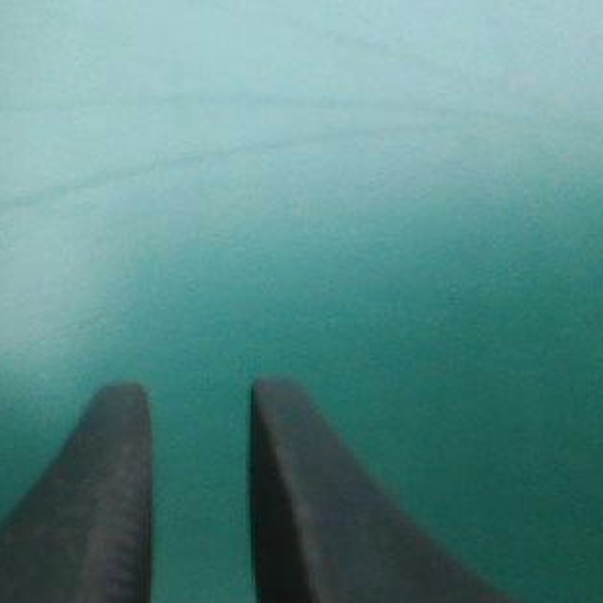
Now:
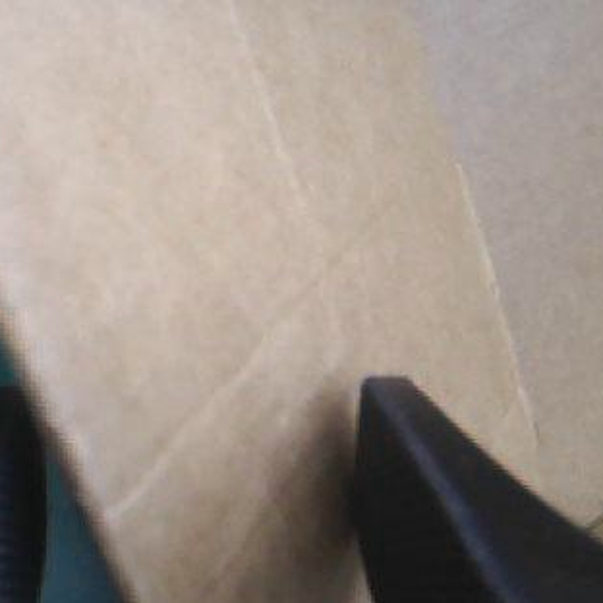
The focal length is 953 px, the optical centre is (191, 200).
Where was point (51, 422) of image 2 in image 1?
moved
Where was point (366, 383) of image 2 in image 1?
on the gripper
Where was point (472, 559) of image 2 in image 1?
on the gripper
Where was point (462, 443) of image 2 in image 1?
on the gripper
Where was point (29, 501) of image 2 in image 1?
on the gripper
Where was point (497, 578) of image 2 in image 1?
on the gripper
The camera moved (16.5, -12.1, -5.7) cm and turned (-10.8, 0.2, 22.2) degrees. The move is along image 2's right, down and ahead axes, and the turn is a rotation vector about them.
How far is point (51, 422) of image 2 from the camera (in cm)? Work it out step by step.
Match in image 1: it moved, so can't triangulate
Depth by eye ≈ 8.7 cm
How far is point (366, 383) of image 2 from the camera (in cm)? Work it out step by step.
Match in image 1: it moves with the camera, so can't triangulate
Depth by eye ≈ 11.4 cm
